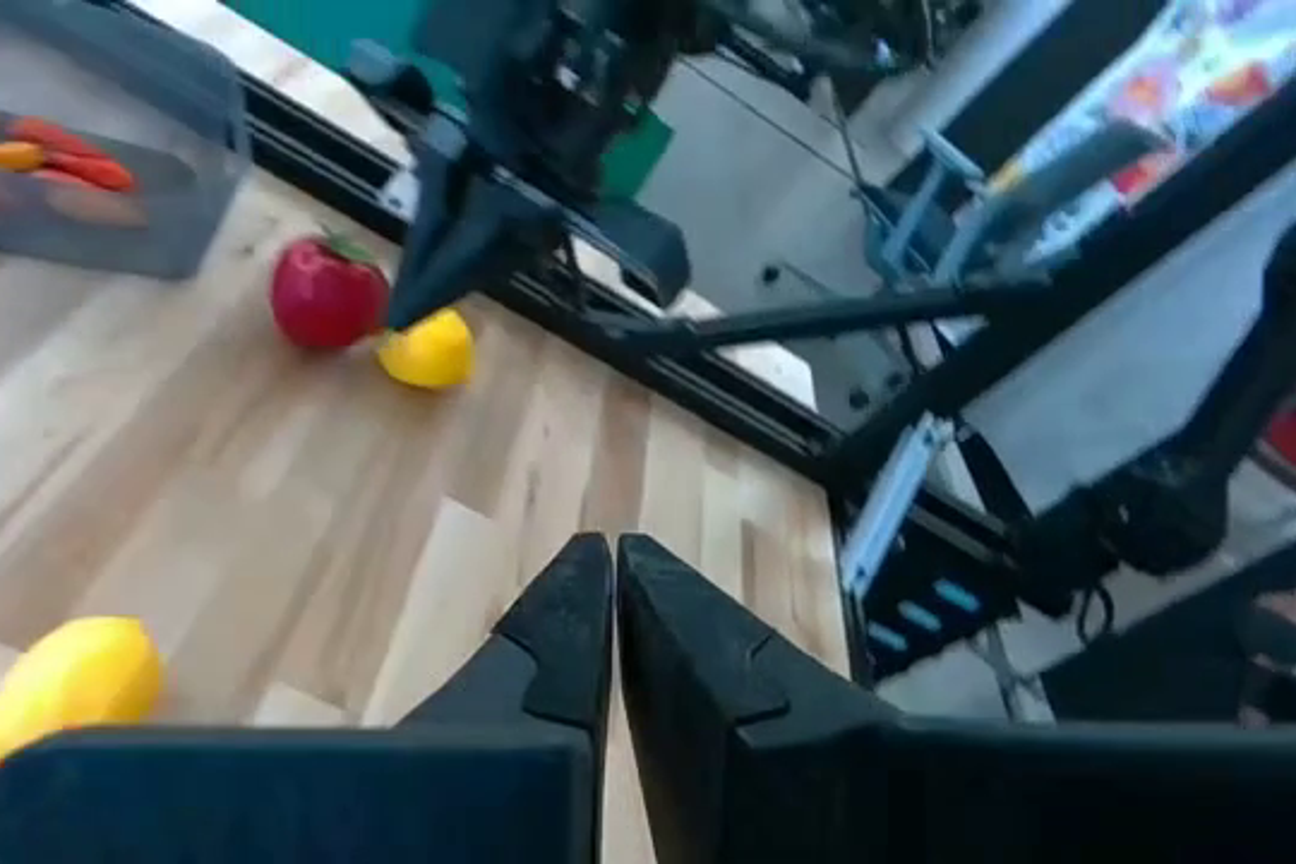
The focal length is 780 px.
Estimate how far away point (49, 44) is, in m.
0.52
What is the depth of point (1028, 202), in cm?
245.5
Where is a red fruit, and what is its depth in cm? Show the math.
Location: (327, 284)
Endpoints: (330, 238), (330, 349)
Span in pixels = 349 - 238 = 111 px
True span ≈ 6.4 cm
Depth = focal length × true span / span in pixels = 780 × 6.4 / 111 = 45.0 cm
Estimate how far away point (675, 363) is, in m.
0.64
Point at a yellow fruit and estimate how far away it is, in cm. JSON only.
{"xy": [87, 680], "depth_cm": 27.1}
